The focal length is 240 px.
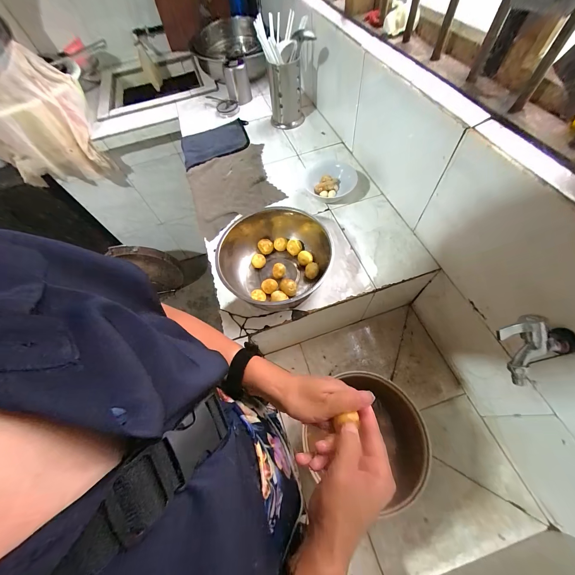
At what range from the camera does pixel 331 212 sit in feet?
2.032

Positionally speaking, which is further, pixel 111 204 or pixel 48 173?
pixel 111 204

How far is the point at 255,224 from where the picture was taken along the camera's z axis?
0.558 m

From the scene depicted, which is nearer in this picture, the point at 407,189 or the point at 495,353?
the point at 495,353

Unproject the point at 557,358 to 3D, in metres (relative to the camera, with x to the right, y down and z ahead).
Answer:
(0.391, 0.102, 0.353)

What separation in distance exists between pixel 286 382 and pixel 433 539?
1.610ft

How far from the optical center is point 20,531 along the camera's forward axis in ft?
0.344

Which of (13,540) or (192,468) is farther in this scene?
(192,468)

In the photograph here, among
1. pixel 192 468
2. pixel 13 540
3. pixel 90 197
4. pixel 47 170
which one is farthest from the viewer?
pixel 90 197

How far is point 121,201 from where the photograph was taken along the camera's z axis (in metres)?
1.076

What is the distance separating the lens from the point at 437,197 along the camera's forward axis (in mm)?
481

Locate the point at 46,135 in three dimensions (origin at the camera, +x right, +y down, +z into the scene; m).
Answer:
(-0.743, -0.466, 0.748)

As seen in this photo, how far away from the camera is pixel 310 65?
30.60 inches

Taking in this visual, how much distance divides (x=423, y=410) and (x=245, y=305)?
48.5 cm

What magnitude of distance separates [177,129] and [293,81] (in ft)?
1.479

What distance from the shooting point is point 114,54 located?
988mm

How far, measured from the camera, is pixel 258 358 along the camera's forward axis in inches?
12.82

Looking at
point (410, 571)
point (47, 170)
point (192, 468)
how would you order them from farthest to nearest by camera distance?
point (47, 170) → point (410, 571) → point (192, 468)

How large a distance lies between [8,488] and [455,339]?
0.691 meters

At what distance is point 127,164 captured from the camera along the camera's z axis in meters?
0.938

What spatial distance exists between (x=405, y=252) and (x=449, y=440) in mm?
430

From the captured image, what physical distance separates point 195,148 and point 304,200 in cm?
40.1

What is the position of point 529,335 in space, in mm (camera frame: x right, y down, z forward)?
(323, 64, 325)
